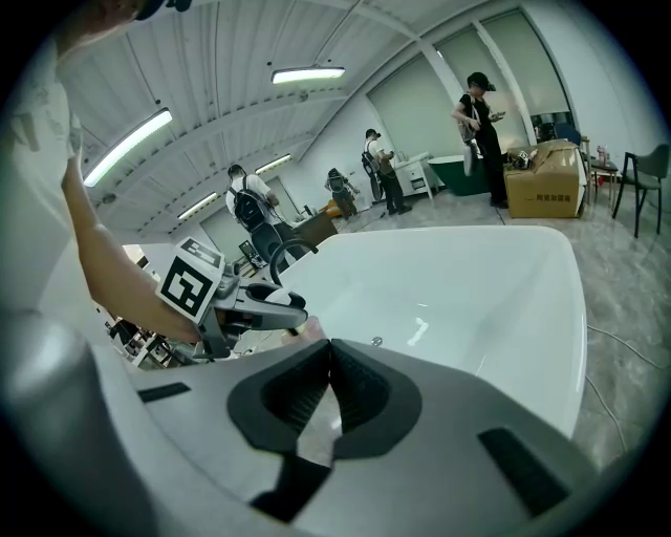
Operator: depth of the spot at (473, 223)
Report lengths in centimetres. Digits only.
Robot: 138.8
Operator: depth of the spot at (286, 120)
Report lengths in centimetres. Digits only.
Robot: 281.1
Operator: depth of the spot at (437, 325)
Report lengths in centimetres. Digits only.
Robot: 72.5
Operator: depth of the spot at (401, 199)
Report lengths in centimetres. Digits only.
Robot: 270.1
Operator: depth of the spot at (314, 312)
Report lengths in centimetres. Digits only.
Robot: 125.3
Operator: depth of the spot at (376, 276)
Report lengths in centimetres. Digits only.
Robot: 111.8
